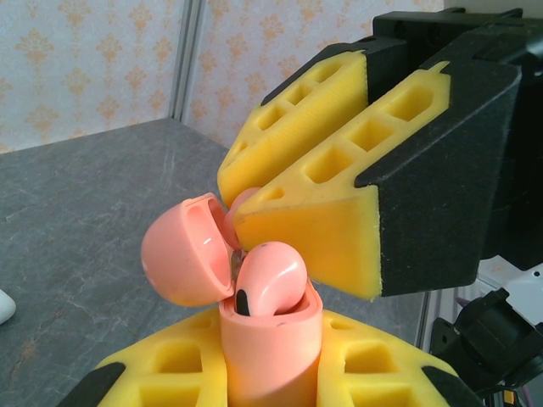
### Along the viewing direction, how far away is the spot at (159, 140)?
[1] 74.5 centimetres
[2] 141.9 centimetres
1

### Is the coral charging case near (271, 348) less than 8 centimetres out from the lens?
[1] Yes
[2] No
1

### Find the distance between the spot at (146, 224) and the camera.
[1] 13.3 centimetres
[2] 26.2 centimetres
[3] 51.6 centimetres
3

